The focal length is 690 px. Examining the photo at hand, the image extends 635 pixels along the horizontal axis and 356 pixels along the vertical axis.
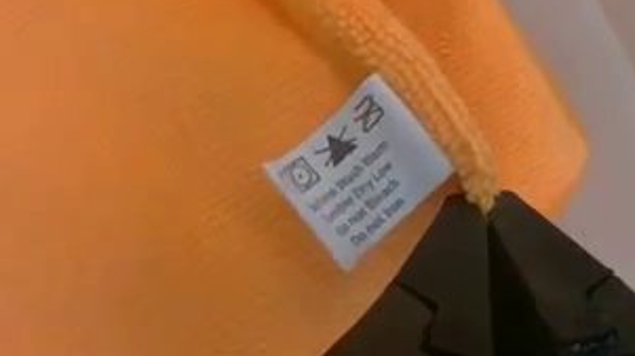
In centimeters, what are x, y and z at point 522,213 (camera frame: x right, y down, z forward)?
(2.9, 0.5, 9.4)

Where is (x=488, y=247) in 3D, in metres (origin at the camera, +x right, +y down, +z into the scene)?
(0.022, 0.009, 0.086)

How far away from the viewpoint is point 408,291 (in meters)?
0.073

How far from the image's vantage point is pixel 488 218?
0.310 feet

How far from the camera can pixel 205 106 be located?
15.2cm

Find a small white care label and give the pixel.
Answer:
(355,171)

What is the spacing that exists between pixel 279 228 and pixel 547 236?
7.5 cm

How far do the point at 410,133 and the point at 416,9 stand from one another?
3.5 centimetres

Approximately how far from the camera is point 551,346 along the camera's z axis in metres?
0.066

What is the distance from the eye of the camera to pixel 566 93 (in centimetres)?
17.5

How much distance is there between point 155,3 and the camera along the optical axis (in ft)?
0.502

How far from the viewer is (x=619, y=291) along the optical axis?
0.070 m

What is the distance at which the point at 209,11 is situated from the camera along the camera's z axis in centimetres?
15.2
